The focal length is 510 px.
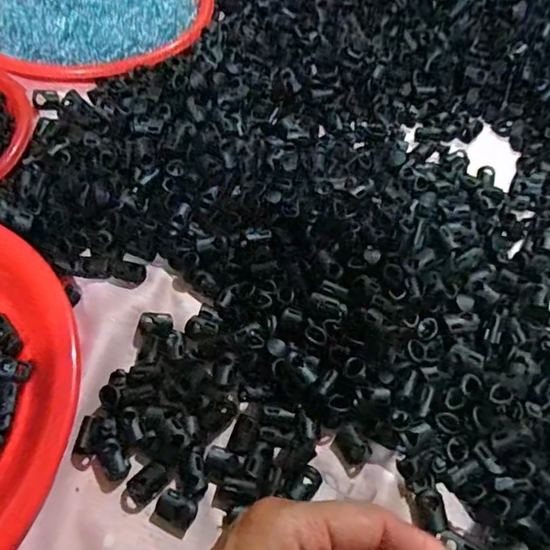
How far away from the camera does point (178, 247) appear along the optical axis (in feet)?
1.083

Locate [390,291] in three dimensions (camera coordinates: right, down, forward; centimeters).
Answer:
(6.8, 1.0, 30.8)

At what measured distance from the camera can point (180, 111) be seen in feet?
1.164

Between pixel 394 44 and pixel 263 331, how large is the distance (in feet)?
0.920

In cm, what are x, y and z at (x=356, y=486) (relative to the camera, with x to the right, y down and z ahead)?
(4.3, 11.3, 27.1)

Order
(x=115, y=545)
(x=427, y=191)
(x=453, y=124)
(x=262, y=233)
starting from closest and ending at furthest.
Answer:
1. (x=115, y=545)
2. (x=262, y=233)
3. (x=427, y=191)
4. (x=453, y=124)

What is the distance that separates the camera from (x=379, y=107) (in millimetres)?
426

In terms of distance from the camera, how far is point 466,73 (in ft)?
1.441

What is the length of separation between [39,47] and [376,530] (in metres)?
0.428

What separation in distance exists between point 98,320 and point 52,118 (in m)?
0.177

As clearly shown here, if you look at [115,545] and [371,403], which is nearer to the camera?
[115,545]

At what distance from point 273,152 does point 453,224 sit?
0.130 m

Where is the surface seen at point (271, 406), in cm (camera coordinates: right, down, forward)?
(-0.2, 7.2, 27.8)

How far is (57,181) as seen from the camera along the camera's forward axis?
1.105 feet

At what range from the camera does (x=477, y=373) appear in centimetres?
28.4

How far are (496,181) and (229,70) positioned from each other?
222mm

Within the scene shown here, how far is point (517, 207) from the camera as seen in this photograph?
0.385 m

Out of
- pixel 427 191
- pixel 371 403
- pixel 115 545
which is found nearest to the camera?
pixel 115 545

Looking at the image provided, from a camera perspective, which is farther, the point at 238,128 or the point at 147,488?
the point at 238,128

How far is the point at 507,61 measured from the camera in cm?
44.6

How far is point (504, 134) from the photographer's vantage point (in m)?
0.436

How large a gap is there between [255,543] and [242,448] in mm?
79

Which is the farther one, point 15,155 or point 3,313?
point 15,155
